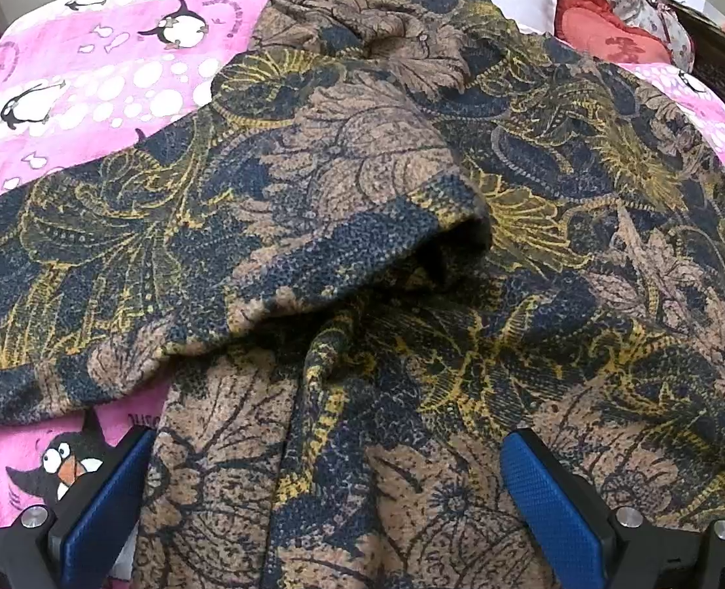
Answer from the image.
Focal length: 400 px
In camera coordinates, the point at x=426, y=552 has a depth of 8.3 centimetres.
In this photo, of the point at x=222, y=54 and the point at x=469, y=560, the more distant one is the point at x=222, y=54.
Of the point at x=50, y=368 and the point at x=551, y=91, the lower depth value goes to the point at x=50, y=368.
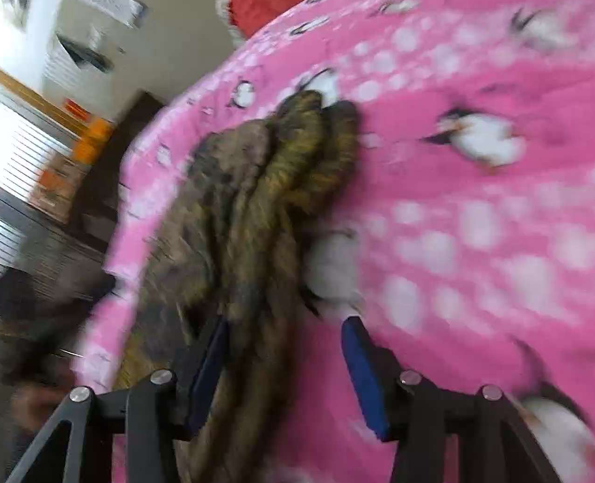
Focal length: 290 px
In camera coordinates, the point at x=303, y=250 has a depth of 15.5 centimetres.
In this photo, of the point at x=516, y=209 and the point at x=462, y=48, the more distant one is the point at x=462, y=48.
Of the point at x=56, y=170 and the point at x=454, y=303, the lower depth value goes to the point at x=454, y=303.
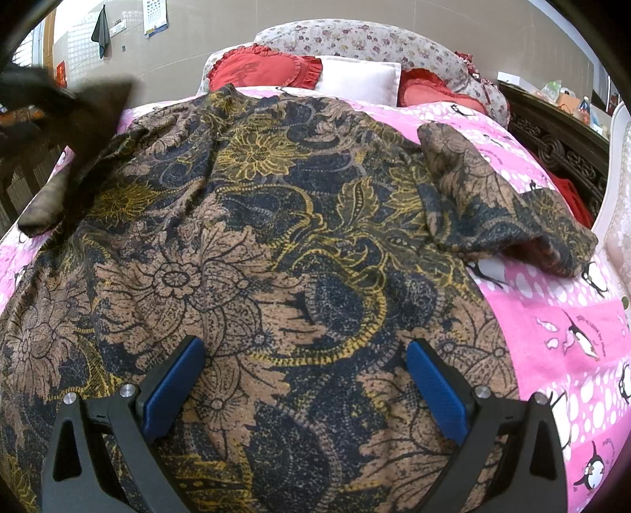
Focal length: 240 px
In camera coordinates, the point at x=197, y=141 has a depth of 22.3 centimetres.
In this photo, of the point at x=513, y=255 and the point at x=226, y=351, the more distant one is the point at x=513, y=255.
Of the point at x=143, y=273 and the point at x=351, y=361, the lower depth value goes to the point at x=351, y=361.
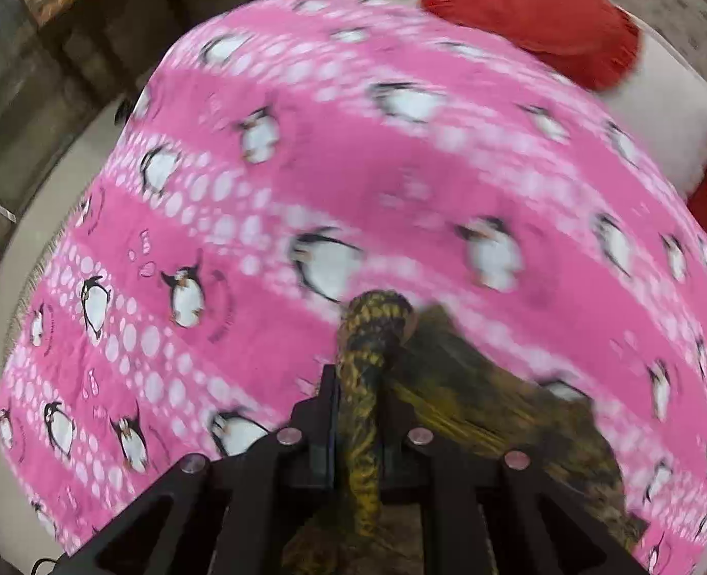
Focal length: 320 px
In camera coordinates, the point at x=532, y=164 has a depth of 19.0 centimetres.
In this photo, of the point at x=267, y=513 and the point at x=237, y=220, the more distant one is the point at x=237, y=220.
Of the point at x=122, y=466 and the point at x=602, y=412, the lower depth value goes to the point at x=602, y=412.
